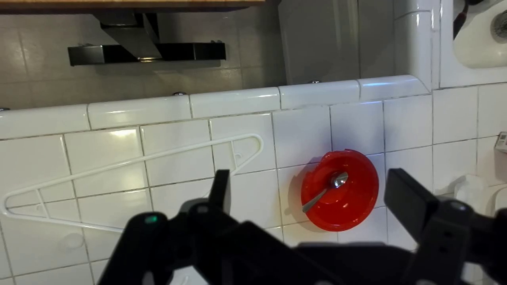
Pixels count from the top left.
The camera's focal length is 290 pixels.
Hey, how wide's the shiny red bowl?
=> Approx. 0.152m
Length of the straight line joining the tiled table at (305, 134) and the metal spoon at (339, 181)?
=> Approx. 0.111m
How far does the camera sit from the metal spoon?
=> Approx. 0.541m
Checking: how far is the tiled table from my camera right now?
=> Approx. 0.523m
